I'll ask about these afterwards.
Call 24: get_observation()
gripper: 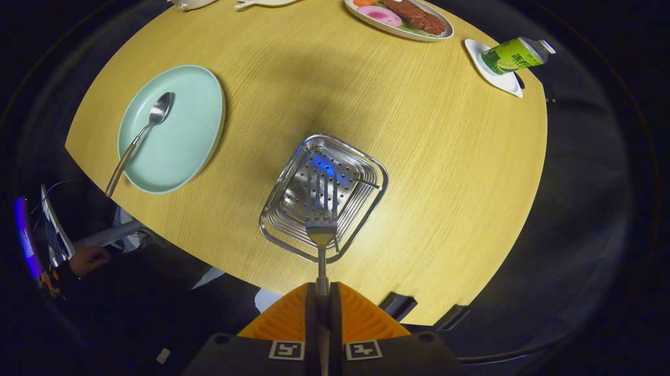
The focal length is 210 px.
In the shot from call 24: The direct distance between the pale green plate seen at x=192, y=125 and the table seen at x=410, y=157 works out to 0.30 m.
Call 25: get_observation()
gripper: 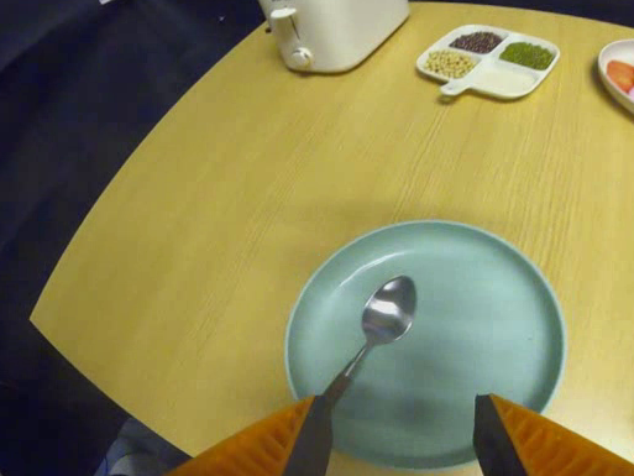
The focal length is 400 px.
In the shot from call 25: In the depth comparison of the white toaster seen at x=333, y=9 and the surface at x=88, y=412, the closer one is the white toaster seen at x=333, y=9.
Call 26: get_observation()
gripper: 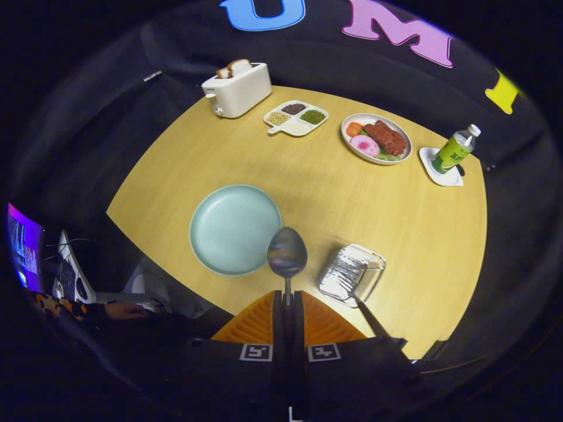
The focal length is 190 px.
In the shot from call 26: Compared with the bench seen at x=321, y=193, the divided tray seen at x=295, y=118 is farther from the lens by 0.09 m.
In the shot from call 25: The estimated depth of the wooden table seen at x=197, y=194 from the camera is 0.46 m.
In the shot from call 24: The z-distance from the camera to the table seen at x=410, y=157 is 0.25 m.
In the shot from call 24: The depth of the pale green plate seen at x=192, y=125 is 0.23 m.
